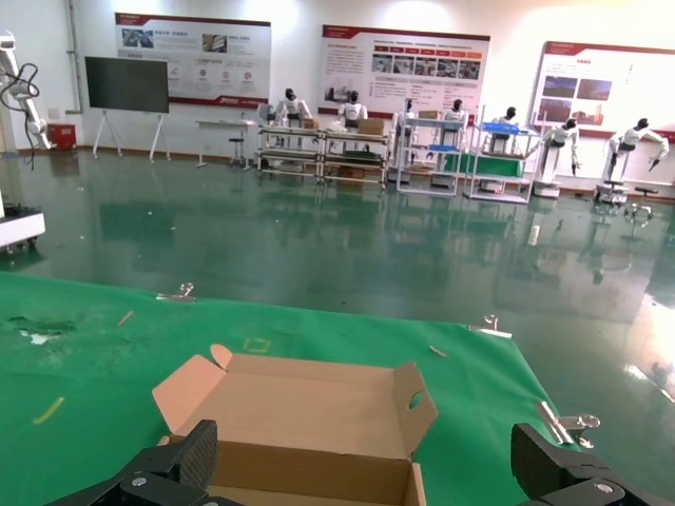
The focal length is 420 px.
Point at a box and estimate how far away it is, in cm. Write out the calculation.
Position in the image: (307, 423)
Edge pixels: (163, 419), (421, 441)
Size in pixels = √((421 - 163)² + (441 - 419)²) = 259 px
True size ≈ 25.5 cm
Depth = focal length · true size / size in pixels = 420 · 25.5 / 259 = 41.4 cm
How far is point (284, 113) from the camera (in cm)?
603.7
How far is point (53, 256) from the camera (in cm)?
279.9
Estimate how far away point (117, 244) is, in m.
3.17
